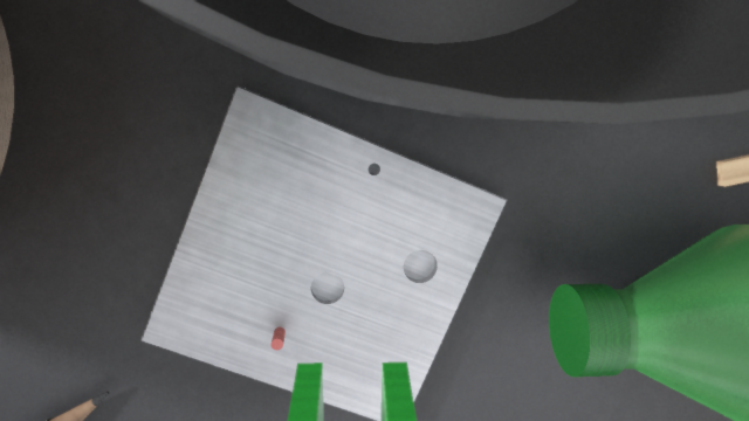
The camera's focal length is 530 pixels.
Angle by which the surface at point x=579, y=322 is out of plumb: 0 degrees
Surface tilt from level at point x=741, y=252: 78 degrees
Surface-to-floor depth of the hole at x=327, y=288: 0.4 cm
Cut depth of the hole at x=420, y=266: 0.4 cm
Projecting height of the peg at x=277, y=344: 1.0 cm
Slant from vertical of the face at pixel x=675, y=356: 61 degrees
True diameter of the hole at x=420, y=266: 1.3 cm
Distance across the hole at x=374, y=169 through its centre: 0.4 cm
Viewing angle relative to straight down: 11 degrees
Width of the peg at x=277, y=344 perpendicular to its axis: 0.4 cm
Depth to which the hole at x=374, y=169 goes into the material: 0.6 cm
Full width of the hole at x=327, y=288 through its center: 1.2 cm
